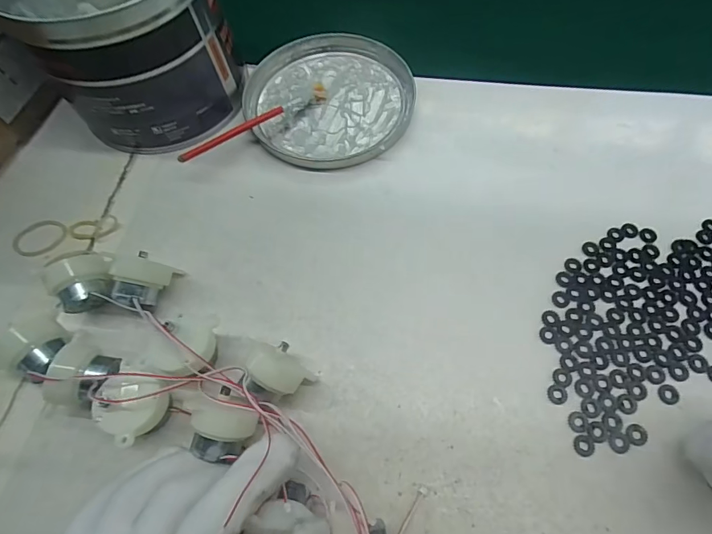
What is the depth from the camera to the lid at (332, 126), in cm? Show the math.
Opposite edges: (242, 100), (416, 100)
True size across the view ≈ 13.6 cm
Size in the image = 416 - 242 = 174 px
Focal length ≈ 420 px
Depth = focal length × true size / size in the image = 420 × 13.6 / 174 = 32.8 cm
